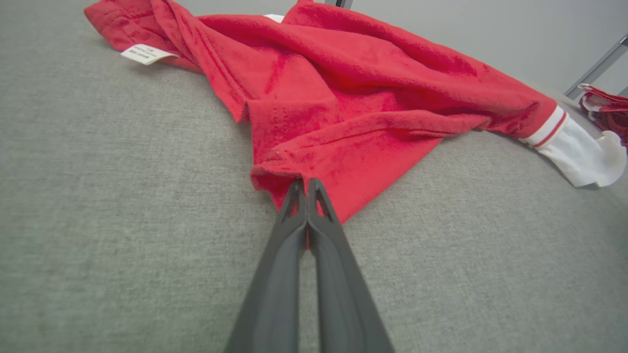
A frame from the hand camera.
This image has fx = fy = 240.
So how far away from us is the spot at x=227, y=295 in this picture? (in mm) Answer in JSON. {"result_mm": 100}
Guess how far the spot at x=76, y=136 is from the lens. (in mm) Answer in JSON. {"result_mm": 128}
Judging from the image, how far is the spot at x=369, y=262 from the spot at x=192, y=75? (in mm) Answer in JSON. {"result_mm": 185}
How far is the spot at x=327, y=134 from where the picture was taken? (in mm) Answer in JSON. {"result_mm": 146}
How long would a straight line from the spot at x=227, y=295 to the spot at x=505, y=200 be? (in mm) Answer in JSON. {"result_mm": 199}
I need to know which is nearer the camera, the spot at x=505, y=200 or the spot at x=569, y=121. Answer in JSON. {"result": "spot at x=505, y=200"}
